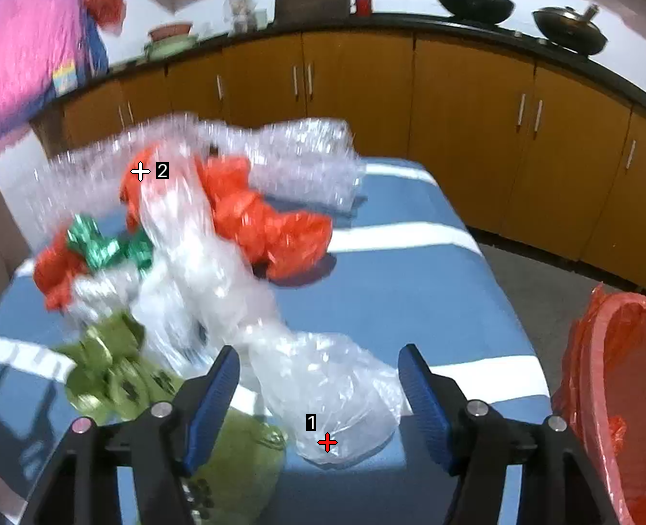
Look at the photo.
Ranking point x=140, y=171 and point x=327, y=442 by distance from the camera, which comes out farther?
point x=140, y=171

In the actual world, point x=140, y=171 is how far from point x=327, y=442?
roughly 8.1 inches

